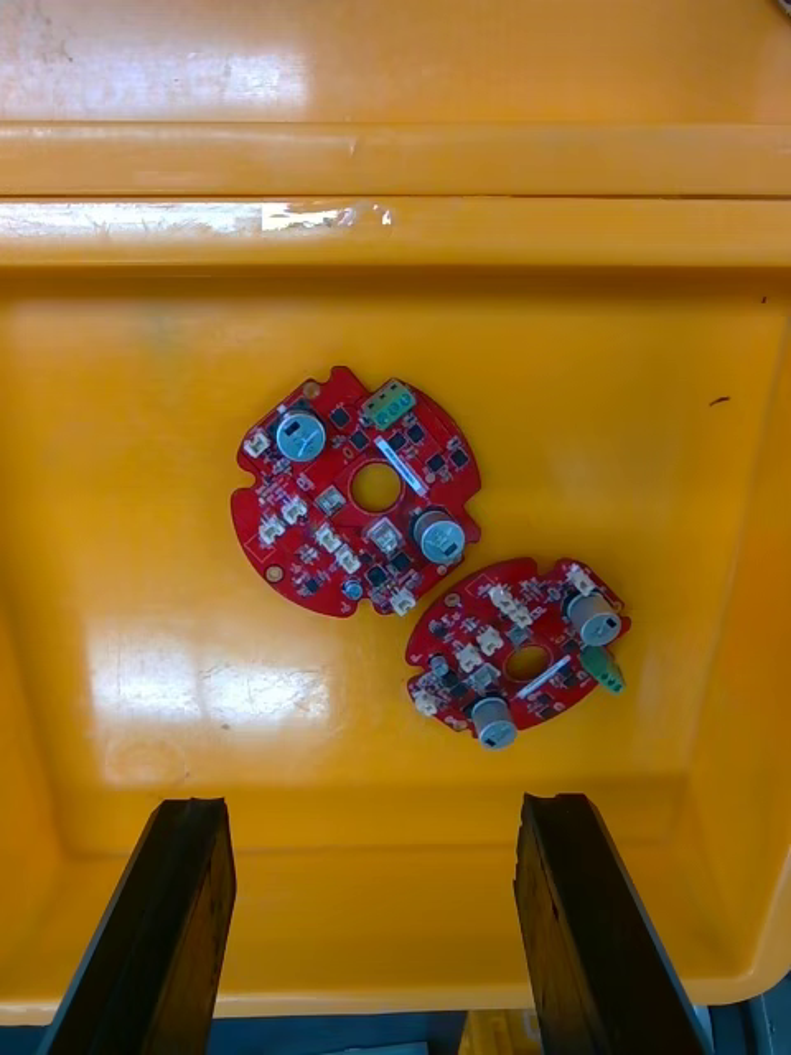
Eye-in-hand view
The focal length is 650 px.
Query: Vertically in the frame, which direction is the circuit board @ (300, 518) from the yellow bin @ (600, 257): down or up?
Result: down
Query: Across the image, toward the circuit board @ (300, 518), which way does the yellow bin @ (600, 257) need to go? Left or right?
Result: left
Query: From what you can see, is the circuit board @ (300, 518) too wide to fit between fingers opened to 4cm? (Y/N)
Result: Y
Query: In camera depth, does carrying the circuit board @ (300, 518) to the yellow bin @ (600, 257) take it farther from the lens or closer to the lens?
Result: closer
